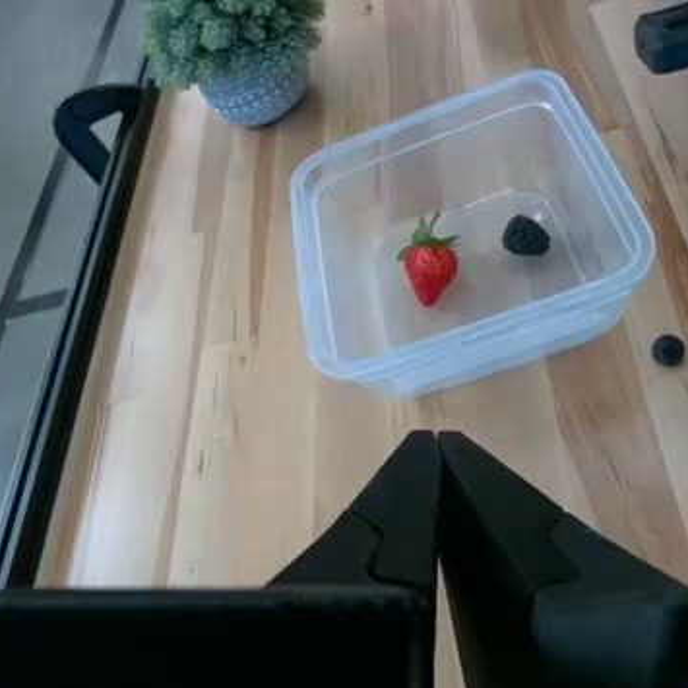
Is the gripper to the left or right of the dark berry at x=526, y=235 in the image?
left

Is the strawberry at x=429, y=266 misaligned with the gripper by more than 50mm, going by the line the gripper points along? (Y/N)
N

